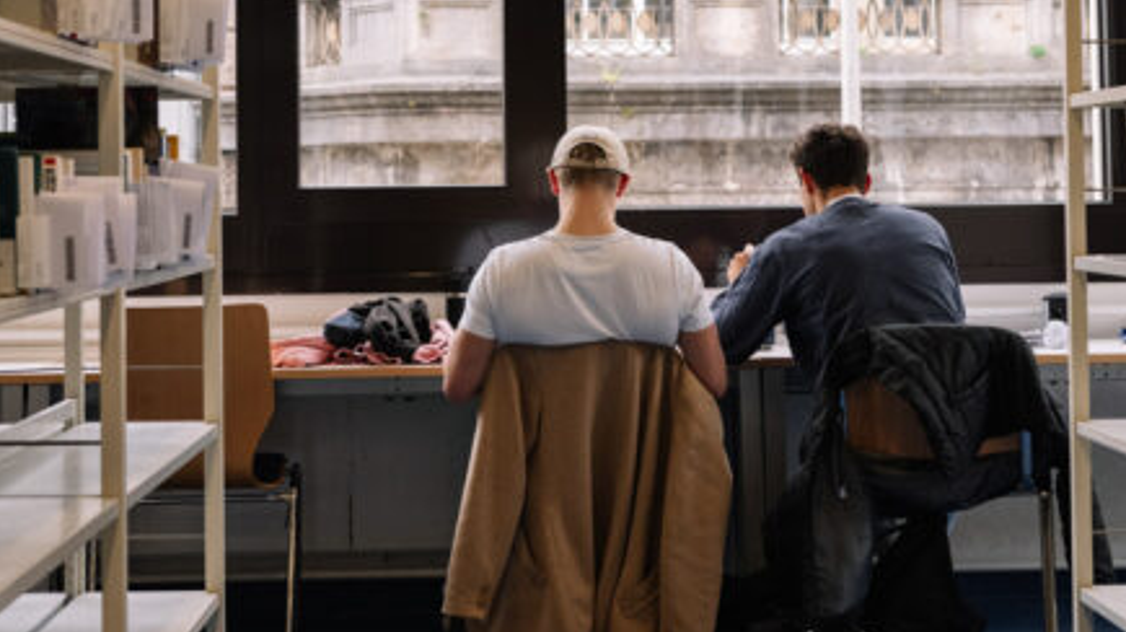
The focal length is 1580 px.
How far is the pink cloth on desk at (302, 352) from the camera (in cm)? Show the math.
Edge pixels: (271, 354), (333, 349)
Physical size ≈ 16.7 cm
Apparent size = sqrt((333 - 271)^2 + (354 - 349)^2) = 62 px
Depth = focal length * physical size / apparent size = 1580 * 16.7 / 62 = 425.6 cm
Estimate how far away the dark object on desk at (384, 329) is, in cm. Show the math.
Edge pixels: (325, 321), (430, 341)
Physical size ≈ 28.8 cm
Apparent size = sqrt((430 - 325)^2 + (341 - 321)^2) = 107 px
Depth = focal length * physical size / apparent size = 1580 * 28.8 / 107 = 425.3 cm
